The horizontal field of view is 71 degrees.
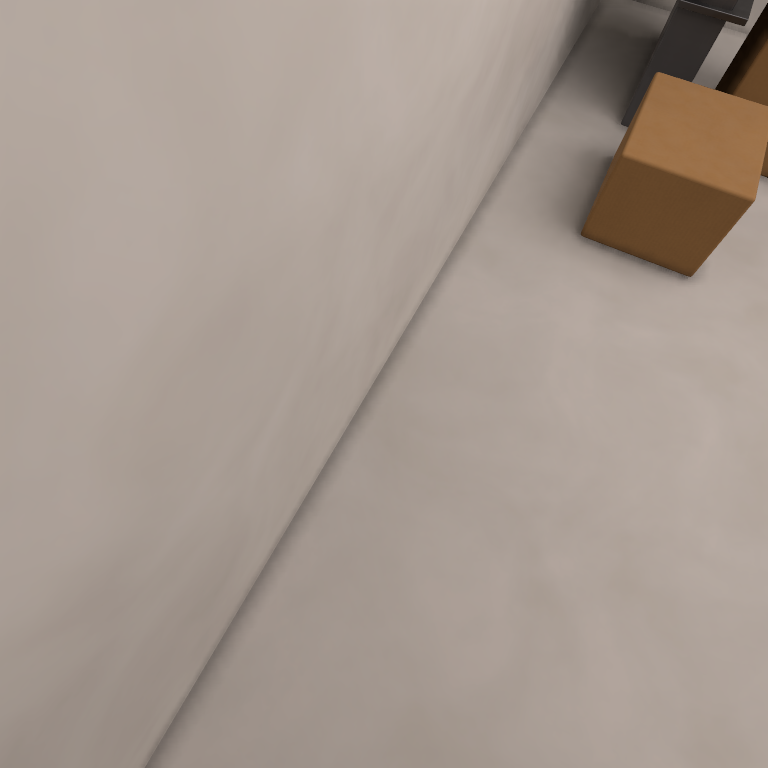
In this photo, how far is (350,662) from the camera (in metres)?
1.057

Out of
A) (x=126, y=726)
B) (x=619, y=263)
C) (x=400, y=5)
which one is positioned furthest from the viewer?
(x=619, y=263)

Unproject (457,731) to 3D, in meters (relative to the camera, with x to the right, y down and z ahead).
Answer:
(0.138, 0.654, 1.010)

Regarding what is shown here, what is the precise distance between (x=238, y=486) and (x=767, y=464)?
1.273 m

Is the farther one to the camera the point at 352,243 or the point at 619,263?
the point at 619,263

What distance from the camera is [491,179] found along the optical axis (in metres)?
1.725

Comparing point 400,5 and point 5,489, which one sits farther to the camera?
point 400,5

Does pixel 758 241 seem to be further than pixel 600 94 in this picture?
No

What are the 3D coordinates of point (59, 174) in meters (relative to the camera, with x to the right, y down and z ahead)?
(-0.185, -0.119, 0.305)

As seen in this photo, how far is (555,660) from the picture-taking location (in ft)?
3.540

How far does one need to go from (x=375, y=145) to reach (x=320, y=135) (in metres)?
0.169

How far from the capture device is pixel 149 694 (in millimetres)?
816

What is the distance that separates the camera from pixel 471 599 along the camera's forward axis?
1.127 m

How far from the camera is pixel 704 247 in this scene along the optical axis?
150.8 cm

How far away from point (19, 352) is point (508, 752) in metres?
1.073

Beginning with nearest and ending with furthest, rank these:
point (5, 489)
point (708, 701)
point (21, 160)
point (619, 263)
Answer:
point (21, 160), point (5, 489), point (708, 701), point (619, 263)

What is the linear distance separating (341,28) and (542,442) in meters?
1.029

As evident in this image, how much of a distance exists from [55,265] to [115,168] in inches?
2.83

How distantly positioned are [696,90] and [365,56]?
56.99 inches

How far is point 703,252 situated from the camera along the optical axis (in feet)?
4.990

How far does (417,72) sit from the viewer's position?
743 millimetres

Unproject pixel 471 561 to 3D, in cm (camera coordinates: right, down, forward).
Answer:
(19.0, 38.5, 116.6)

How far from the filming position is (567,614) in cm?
112.3
